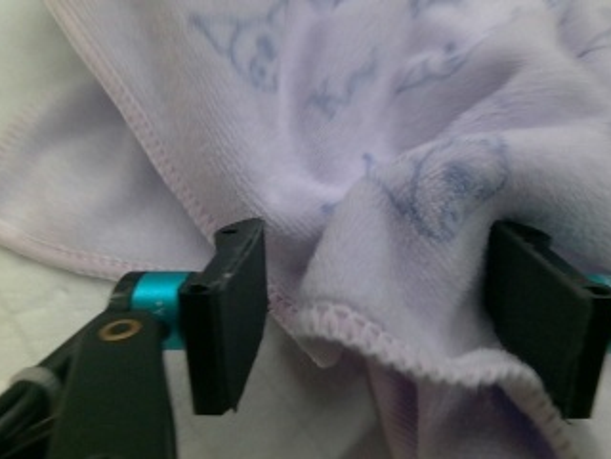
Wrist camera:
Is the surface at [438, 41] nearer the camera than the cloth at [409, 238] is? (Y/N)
N

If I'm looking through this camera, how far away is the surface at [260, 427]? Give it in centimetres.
It's roughly 10.3 centimetres from the lens.

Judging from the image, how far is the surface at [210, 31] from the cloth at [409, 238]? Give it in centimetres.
The distance is about 7.6 centimetres.

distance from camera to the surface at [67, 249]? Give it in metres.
I'd say 0.125 metres.

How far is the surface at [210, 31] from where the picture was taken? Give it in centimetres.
That's 11.2 centimetres.

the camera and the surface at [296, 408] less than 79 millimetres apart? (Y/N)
N

